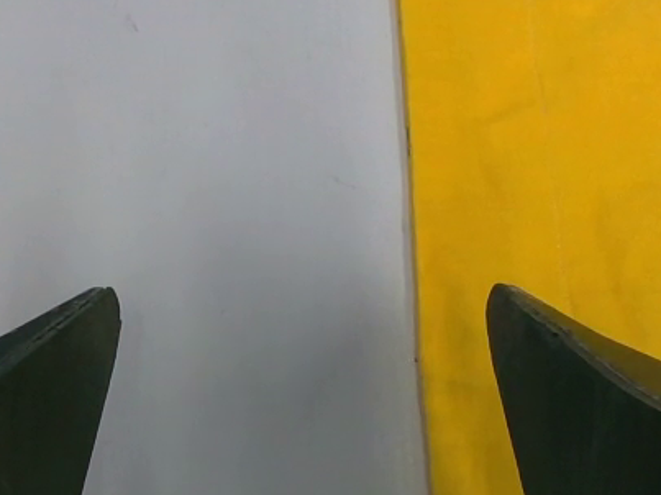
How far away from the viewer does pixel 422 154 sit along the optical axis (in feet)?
0.684

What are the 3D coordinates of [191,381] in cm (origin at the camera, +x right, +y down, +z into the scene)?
(-3.9, 3.8, 18.0)

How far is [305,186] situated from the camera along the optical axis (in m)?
0.204

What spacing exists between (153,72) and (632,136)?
0.535 ft

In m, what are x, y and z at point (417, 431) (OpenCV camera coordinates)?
(0.023, 0.050, 0.178)

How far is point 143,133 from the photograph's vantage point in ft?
0.683

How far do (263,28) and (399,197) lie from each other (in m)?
0.081

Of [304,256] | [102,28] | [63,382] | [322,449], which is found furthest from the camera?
[102,28]

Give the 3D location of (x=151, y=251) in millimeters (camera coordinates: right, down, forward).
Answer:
(-55, 1, 193)

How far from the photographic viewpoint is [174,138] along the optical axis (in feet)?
0.682

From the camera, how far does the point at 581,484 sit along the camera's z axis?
0.338 ft

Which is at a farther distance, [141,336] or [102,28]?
[102,28]

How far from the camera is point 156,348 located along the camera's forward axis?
0.600 ft

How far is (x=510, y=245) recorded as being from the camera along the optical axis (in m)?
0.199

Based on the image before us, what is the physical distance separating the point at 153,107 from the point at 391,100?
81mm

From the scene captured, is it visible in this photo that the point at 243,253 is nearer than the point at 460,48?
Yes

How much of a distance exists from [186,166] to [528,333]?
124 mm

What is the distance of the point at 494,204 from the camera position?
204 millimetres

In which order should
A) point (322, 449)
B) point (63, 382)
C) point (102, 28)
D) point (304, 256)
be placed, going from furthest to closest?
point (102, 28)
point (304, 256)
point (322, 449)
point (63, 382)

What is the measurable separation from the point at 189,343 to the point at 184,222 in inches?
1.51

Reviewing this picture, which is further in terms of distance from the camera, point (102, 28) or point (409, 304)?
point (102, 28)

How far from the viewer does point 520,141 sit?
213 mm
